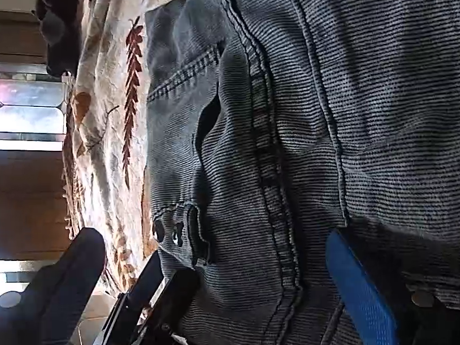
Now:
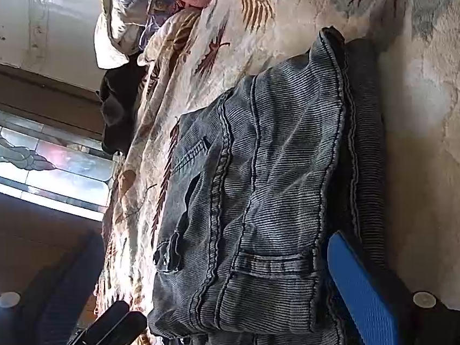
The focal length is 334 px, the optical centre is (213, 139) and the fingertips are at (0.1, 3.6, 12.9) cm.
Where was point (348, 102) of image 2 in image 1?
out of view
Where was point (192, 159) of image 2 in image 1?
[192, 77]
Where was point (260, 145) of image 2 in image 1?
[321, 62]
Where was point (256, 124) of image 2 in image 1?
[300, 21]
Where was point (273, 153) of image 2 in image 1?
[361, 79]
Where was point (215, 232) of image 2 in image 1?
[279, 216]
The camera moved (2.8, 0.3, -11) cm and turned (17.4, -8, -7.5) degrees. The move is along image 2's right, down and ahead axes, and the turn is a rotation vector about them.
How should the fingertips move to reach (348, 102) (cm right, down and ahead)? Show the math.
Match in image 1: out of view, so can't triangulate
Depth by eye ≈ 17.2 cm
Right of the camera ≈ 7.4 cm
Down from the camera ≈ -2.1 cm
Offset = (right, down, depth) - fingertips = (7.4, -2.1, 17.2) - (0.1, 3.6, 12.9) = (7.3, -5.7, 4.3) cm
Between the fingers? no
